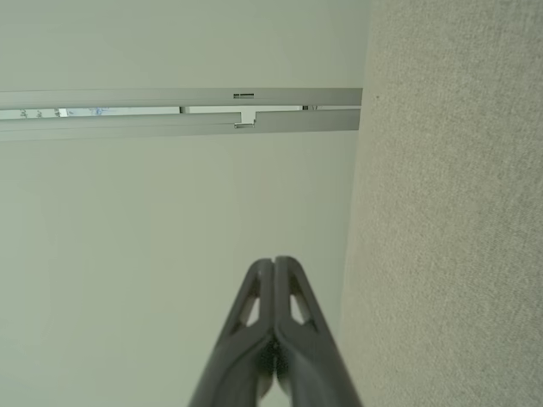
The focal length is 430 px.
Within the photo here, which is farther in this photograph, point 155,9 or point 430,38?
point 155,9

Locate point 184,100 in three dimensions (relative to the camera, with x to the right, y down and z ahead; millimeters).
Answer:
(-153, -181, 755)

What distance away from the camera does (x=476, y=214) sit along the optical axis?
0.229m

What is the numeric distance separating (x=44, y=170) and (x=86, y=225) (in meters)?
0.128

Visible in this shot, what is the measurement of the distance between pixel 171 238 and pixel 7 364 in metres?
0.519

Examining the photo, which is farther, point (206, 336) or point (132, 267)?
point (206, 336)

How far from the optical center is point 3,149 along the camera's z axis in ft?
2.484

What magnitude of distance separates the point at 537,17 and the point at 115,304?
900 millimetres

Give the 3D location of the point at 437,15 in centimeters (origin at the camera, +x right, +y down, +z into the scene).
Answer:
(10.3, -11.7, 27.2)

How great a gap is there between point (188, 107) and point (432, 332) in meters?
0.606

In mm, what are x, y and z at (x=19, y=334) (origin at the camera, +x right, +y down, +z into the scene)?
(-568, 294, 908)

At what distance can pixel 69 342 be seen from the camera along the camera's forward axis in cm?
93.0

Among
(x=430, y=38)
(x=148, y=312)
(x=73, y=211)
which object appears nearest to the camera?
(x=430, y=38)

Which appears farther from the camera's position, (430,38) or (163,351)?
(163,351)

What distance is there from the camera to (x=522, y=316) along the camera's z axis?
195 millimetres

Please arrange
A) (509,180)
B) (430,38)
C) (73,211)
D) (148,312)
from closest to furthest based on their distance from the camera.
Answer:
(509,180) → (430,38) → (73,211) → (148,312)

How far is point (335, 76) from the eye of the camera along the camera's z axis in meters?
0.758

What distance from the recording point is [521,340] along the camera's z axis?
0.641 ft

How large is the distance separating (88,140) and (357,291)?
56.7 cm

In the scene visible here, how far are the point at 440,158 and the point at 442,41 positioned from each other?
0.071 m

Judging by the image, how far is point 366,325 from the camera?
16.68 inches

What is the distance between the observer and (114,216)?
827 millimetres

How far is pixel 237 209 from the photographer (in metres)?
0.841
